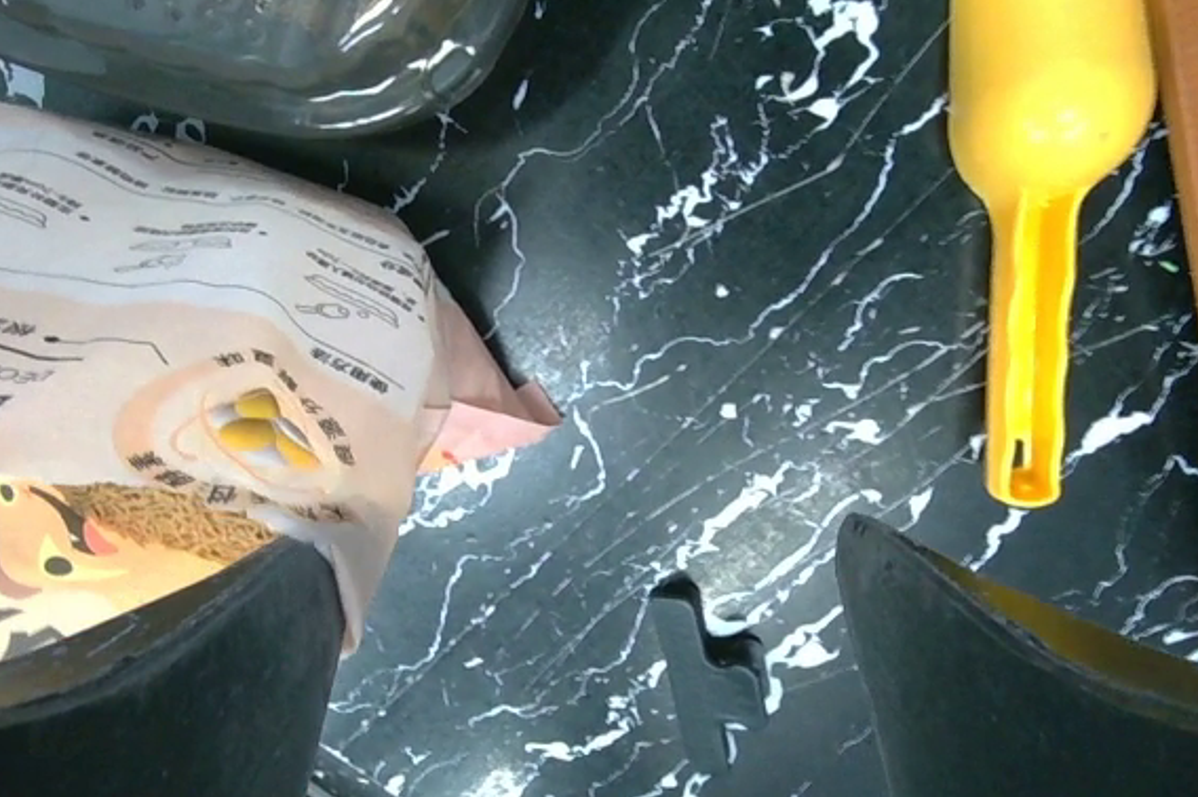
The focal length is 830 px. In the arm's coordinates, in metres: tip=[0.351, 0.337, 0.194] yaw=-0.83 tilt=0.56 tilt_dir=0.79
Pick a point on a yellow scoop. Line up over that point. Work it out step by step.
Yellow scoop: pixel (1053, 70)
Spot straight below the gripper: (619, 331)
Offset right in the image ~ 0.135 m
Offset up in the image ~ 0.090 m
Image right, in the arm's axes = (cos(yaw), sin(yaw)) = (cos(-0.83), sin(-0.83)) = (0.675, -0.738)
Image up, in the arm's axes = (-sin(yaw), cos(yaw)) = (0.738, 0.675)
Move = offset right * image right + offset up * image up = 0.135 * (0.675, -0.738) + 0.090 * (0.738, 0.675) = (0.158, -0.039) m
Goal = tip + move = (0.351, 0.337) + (0.158, -0.039) = (0.509, 0.298) m
Length of the move = sqrt(0.158**2 + (-0.039)**2) = 0.163 m
Lined up to begin with (within 0.02 m)? 0.163 >= 0.02, so no
